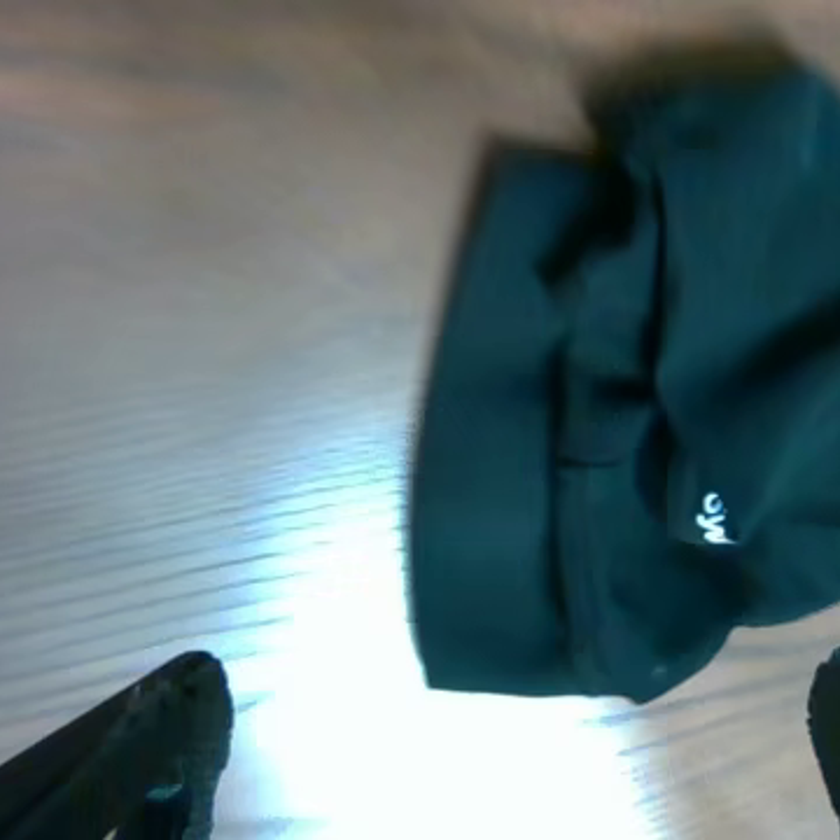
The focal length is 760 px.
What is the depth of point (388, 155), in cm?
23.9
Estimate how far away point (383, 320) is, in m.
0.249
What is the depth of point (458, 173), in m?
0.247
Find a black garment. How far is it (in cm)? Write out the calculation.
Pixel: (827, 327)
Endpoints: (837, 96), (837, 600)
Size in the image = 600 - 96 = 504 px
Physical size ≈ 18.7 cm
Depth = focal length × physical size / size in the image = 760 × 18.7 / 504 = 28.2 cm
